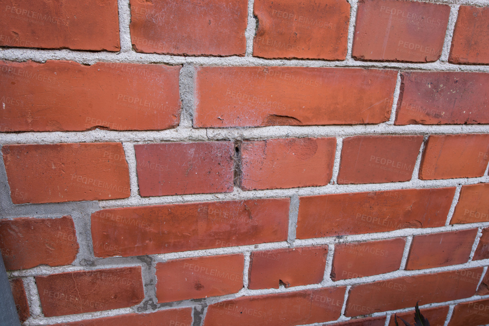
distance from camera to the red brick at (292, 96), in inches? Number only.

12.8

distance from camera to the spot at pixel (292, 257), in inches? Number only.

14.9

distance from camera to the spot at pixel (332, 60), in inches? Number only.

12.8

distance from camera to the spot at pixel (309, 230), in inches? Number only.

14.6

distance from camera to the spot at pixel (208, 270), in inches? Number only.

14.3

